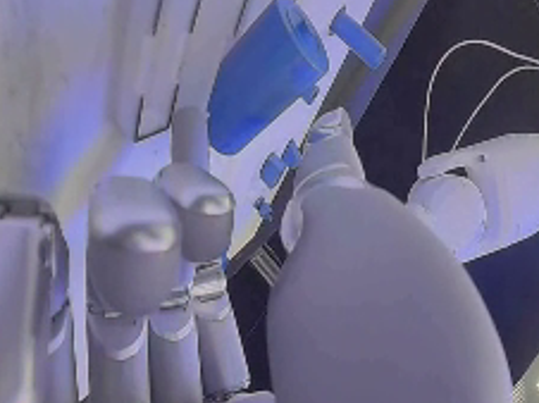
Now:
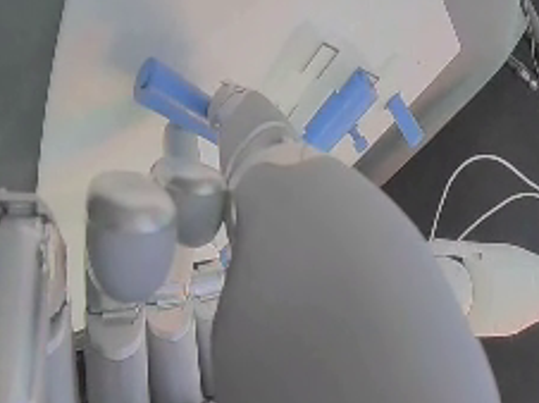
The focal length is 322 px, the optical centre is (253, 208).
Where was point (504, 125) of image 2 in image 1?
[471, 8]
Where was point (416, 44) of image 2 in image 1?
out of view
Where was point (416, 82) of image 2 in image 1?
out of view
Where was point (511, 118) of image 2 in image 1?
out of view
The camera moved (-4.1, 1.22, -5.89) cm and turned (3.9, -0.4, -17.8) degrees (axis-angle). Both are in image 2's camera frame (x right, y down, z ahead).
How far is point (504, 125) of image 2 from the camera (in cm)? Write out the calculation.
Match in image 1: (471, 8)
Lens distortion: too large to triangulate
Estimated depth ≈ 61.1 cm
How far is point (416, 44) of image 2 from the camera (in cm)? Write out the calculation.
Match in image 1: out of view, so can't triangulate
Estimated depth ≈ 24.0 cm
